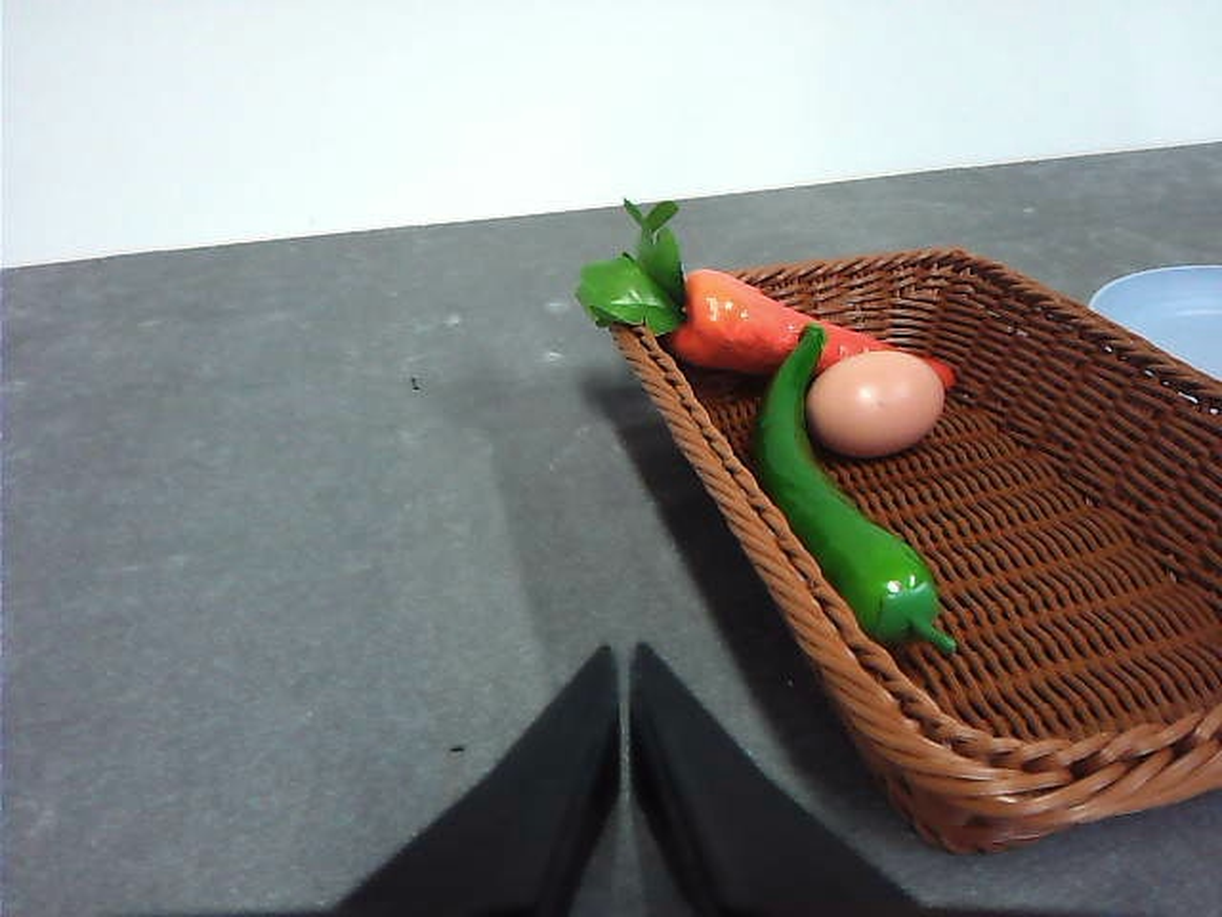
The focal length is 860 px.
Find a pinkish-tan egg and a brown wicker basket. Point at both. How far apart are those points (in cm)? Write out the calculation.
Pinkish-tan egg: pixel (877, 402), depth ≈ 35.2 cm
Brown wicker basket: pixel (1070, 575), depth ≈ 31.1 cm
Offset across the image ≈ 8.6 cm
Depth offset = 35.2 - 31.1 = 4.1 cm
Straight-line distance = sqrt(offset across the image^2 + depth offset^2) = sqrt(8.6^2 + 4.1^2) = 9.5 cm
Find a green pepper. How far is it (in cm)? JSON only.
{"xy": [831, 505], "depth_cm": 29.3}
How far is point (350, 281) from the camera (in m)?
0.615
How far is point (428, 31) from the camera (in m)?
0.647
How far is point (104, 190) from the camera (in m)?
0.648
